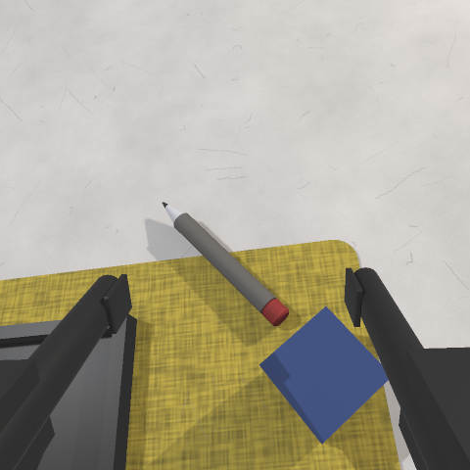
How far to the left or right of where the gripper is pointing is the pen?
Left: 0.3 in.
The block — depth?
6.0 in.
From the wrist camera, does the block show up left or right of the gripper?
Right.
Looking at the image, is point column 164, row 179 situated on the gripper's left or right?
Left.
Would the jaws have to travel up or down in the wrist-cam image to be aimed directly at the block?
Down.
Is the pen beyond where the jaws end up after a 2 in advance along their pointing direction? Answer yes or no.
Yes.
